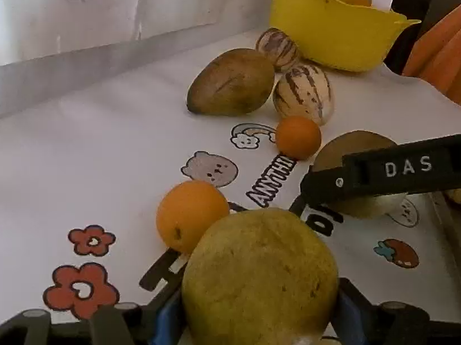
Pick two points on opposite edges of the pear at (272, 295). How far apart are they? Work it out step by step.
Physical size ≈ 5.0 cm
Edges: (187, 322), (338, 276)
Size in the image = √((338 - 187)² + (322 - 276)²) = 158 px
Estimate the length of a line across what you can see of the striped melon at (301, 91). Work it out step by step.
Physical size ≈ 4.7 cm
Edges: (275, 86), (332, 98)
Size in the image = √((332 - 275)² + (98 - 86)²) = 58 px
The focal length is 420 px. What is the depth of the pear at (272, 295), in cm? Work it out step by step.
Depth = focal length · physical size / size in the image = 420 · 5.0 / 158 = 13.3 cm
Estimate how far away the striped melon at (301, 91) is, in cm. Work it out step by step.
Depth = focal length · physical size / size in the image = 420 · 4.7 / 58 = 34.0 cm
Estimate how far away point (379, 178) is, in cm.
17.4
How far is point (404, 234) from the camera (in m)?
0.26
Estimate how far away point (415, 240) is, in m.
0.26
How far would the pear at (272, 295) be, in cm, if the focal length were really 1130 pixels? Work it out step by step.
Depth = focal length · physical size / size in the image = 1130 · 5.0 / 158 = 35.8 cm
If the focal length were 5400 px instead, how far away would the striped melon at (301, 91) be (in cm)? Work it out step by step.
Depth = focal length · physical size / size in the image = 5400 · 4.7 / 58 = 437.6 cm
